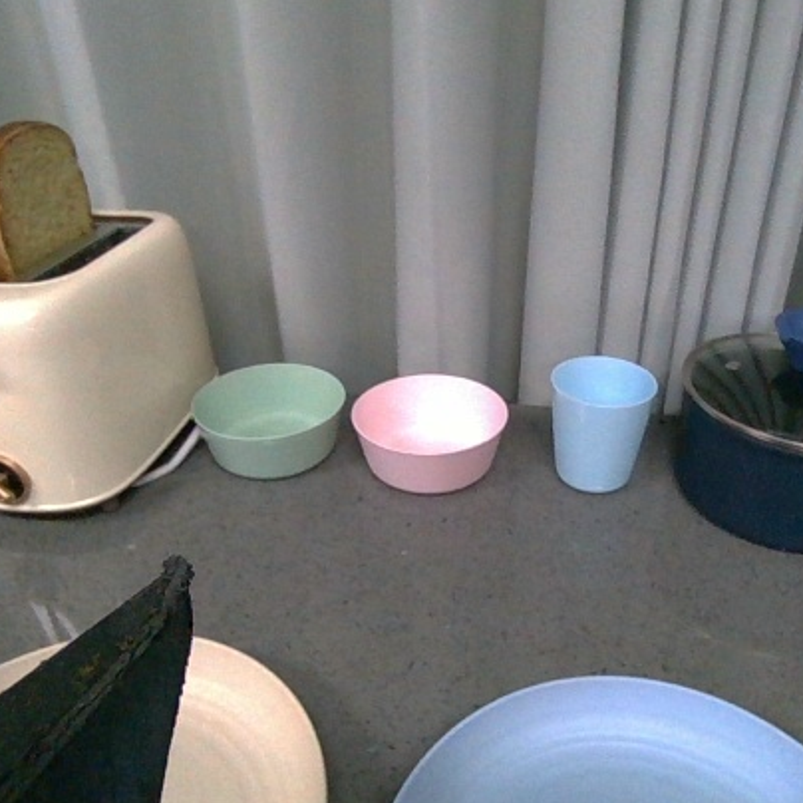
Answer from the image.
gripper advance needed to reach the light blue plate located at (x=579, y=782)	16.1 centimeters.
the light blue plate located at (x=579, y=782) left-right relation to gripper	Right.
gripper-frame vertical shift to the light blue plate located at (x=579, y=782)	Down 26.6 centimeters.
